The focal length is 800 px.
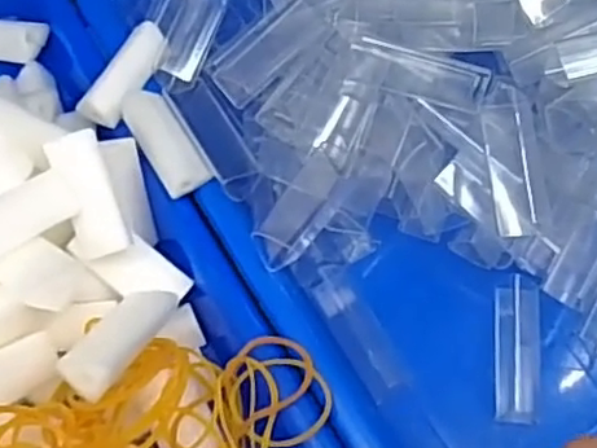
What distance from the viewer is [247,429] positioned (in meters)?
0.292

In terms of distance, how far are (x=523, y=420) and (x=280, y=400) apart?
0.308ft

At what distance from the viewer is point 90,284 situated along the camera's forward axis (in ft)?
1.013

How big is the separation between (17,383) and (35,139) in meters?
0.085

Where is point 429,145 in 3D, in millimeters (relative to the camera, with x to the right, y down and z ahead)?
(55, -33, 327)

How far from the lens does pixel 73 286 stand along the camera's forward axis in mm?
284

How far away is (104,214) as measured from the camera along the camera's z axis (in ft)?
0.978

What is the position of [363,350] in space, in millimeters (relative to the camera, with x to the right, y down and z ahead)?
(26, 49, 317)

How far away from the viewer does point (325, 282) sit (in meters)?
0.329

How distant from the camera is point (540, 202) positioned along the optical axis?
325 millimetres

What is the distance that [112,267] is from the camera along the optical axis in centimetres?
31.1

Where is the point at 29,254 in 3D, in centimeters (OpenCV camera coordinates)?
(-9.0, 0.9, 28.5)

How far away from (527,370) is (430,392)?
0.133 feet

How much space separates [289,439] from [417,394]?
5.2 centimetres

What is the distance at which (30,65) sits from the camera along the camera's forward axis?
14.44 inches

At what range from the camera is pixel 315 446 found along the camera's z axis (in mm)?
291
